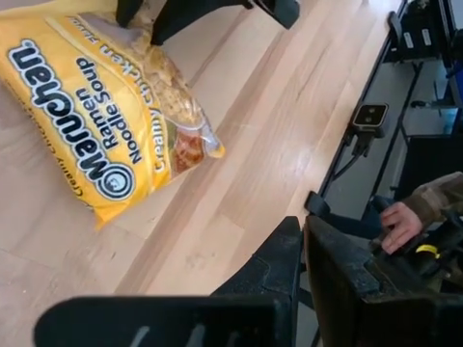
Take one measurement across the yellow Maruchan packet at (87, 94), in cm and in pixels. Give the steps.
Real size ≈ 9.8 cm
Edge pixels: (37, 124), (161, 51)
Apparent size = √((161 - 37)² + (124 - 51)²) = 144 px
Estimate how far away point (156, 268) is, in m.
0.262
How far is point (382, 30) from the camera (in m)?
0.531
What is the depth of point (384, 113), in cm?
45.1
